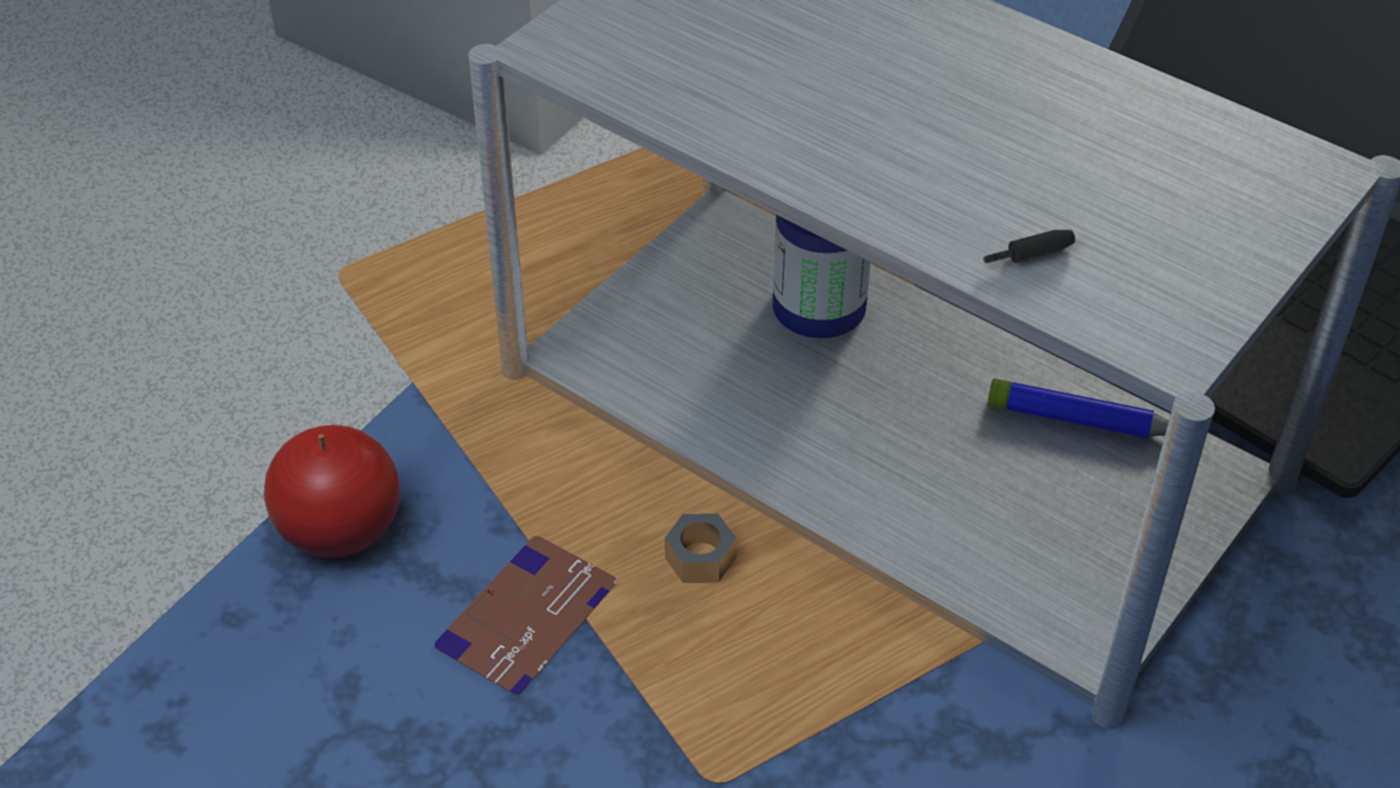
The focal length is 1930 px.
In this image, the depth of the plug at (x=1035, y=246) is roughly 829 mm.
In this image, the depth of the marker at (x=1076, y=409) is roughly 1045 mm.
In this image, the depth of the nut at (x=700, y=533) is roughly 1004 mm.
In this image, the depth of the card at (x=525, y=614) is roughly 977 mm.
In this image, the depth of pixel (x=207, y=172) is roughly 2348 mm.
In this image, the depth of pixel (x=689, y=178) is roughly 1210 mm.
